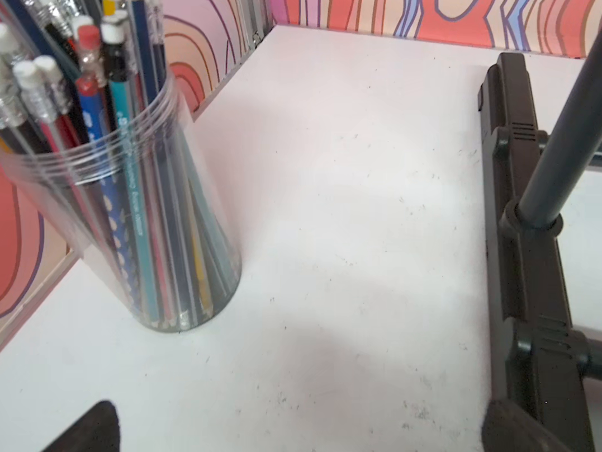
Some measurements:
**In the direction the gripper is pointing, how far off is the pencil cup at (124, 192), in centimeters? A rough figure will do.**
9 cm

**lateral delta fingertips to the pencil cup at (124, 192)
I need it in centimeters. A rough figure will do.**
8 cm left

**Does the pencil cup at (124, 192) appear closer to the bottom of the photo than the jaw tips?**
no

